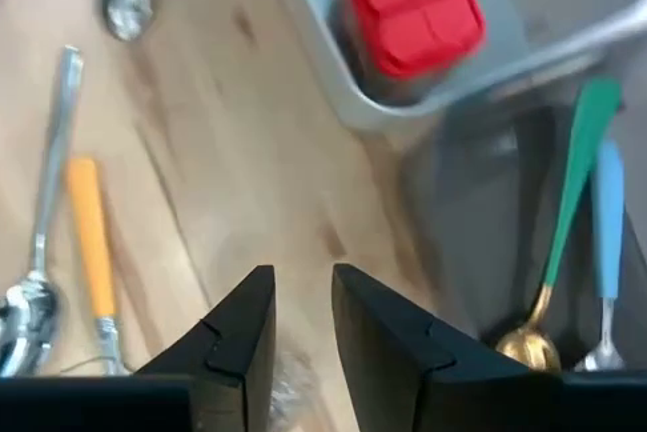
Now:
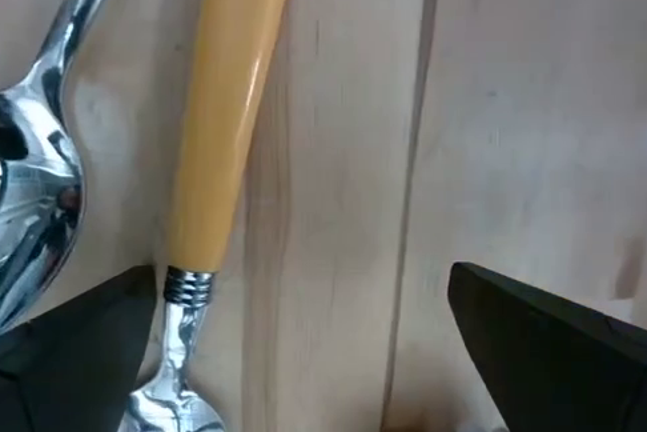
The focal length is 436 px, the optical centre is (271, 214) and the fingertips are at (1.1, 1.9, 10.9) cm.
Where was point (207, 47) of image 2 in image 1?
[85, 245]
